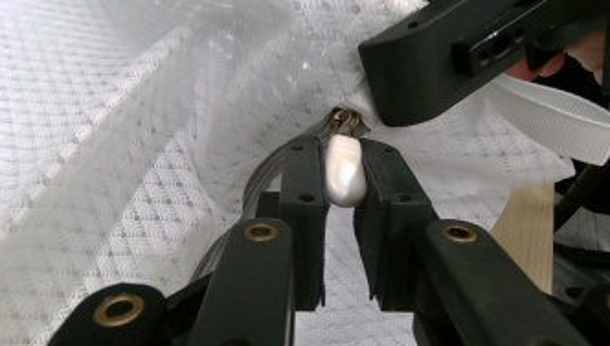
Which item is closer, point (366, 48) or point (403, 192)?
point (403, 192)

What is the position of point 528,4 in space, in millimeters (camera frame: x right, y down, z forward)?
(69, -52, 120)

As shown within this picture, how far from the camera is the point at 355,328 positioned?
154 mm

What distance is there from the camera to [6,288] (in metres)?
0.12

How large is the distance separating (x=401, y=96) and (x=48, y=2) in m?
0.19

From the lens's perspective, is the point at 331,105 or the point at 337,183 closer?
the point at 337,183

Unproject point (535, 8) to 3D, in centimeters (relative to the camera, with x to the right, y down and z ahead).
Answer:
(6.7, -4.8, 11.4)

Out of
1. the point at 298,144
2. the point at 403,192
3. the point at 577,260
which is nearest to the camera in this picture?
the point at 403,192

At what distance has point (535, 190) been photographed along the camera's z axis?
0.27 m

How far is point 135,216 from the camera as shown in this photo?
145 mm

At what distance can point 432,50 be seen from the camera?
0.375 ft

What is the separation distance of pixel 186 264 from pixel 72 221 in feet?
0.13

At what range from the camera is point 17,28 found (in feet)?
0.60

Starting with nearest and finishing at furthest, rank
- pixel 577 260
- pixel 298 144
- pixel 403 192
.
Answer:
1. pixel 403 192
2. pixel 298 144
3. pixel 577 260

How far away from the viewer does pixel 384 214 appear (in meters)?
0.08

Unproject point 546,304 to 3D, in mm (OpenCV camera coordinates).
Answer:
(34, 18, 55)

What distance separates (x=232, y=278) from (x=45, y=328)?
91mm

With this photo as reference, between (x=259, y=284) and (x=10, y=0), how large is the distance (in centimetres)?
21.4

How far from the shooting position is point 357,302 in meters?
0.16

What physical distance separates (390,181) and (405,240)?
0.048 ft

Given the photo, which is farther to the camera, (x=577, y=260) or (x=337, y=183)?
(x=577, y=260)

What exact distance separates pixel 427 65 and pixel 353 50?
0.083 feet

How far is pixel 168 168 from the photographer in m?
0.16
